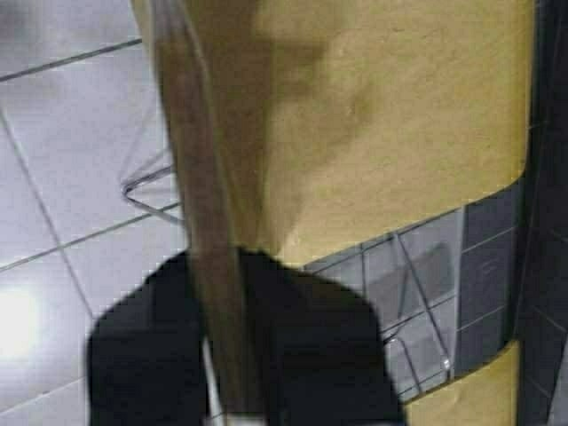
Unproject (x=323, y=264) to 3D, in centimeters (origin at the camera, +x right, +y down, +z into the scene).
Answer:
(7.9, 7.0, 122.5)

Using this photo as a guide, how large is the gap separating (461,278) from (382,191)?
2.833 ft

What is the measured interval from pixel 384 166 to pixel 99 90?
46.5 cm

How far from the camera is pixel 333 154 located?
59.3 centimetres

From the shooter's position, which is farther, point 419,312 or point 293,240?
point 419,312

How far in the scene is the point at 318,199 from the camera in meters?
0.605

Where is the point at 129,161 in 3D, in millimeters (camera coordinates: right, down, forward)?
(-247, -109, 926)

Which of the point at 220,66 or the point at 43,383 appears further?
the point at 43,383

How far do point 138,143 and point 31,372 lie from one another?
1.423ft

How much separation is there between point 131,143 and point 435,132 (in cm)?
49.0

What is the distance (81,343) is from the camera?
1.021 m

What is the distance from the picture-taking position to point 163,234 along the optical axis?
39.48 inches

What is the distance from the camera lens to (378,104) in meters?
0.597

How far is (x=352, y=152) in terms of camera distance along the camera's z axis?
605 millimetres

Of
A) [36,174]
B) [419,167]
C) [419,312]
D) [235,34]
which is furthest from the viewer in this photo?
[419,312]

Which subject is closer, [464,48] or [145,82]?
[464,48]

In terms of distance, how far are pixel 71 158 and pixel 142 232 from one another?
0.568 ft

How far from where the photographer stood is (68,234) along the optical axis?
0.925 m

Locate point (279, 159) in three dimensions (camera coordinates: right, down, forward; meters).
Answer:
(-0.006, -0.068, 0.557)

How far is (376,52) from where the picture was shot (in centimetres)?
57.3

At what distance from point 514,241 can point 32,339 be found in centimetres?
110.3

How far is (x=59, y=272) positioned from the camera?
3.096 ft

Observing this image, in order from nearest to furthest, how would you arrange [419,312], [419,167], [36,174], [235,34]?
1. [235,34]
2. [419,167]
3. [36,174]
4. [419,312]
